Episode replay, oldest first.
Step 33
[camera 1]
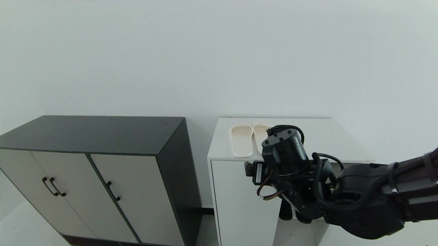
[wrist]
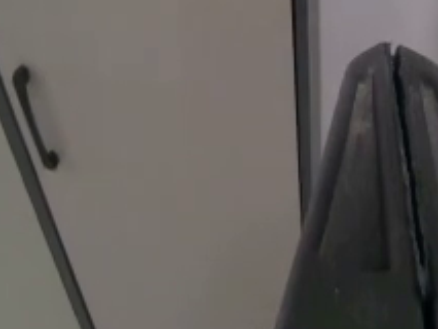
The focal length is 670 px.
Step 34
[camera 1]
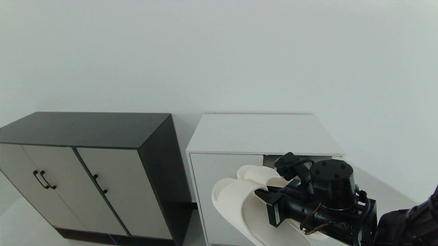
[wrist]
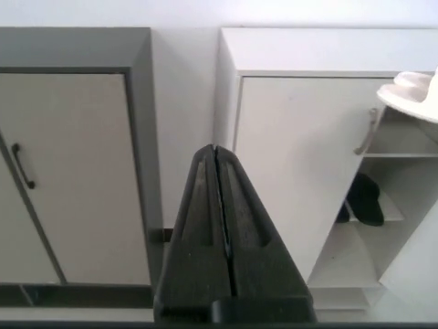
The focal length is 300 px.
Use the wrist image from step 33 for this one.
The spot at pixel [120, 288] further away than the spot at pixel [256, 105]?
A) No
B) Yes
B) Yes
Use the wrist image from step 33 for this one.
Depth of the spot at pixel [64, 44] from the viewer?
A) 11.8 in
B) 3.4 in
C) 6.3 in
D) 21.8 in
D) 21.8 in
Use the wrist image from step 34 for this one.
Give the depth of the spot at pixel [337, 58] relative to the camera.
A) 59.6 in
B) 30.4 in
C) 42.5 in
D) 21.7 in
D) 21.7 in
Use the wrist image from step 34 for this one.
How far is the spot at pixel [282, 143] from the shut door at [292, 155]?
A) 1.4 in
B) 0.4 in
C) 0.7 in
A) 1.4 in
